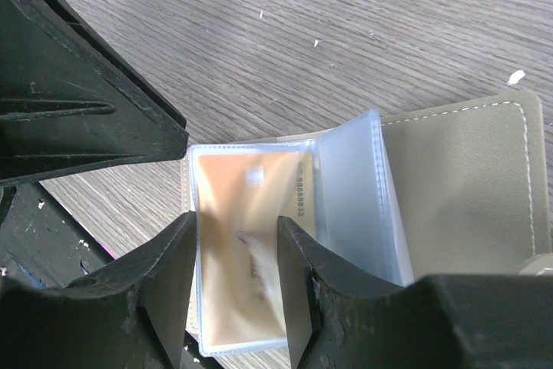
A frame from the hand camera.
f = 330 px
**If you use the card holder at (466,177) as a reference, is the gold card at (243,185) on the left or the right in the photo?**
Left

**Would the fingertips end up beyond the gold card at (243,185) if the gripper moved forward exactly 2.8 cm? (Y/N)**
Y

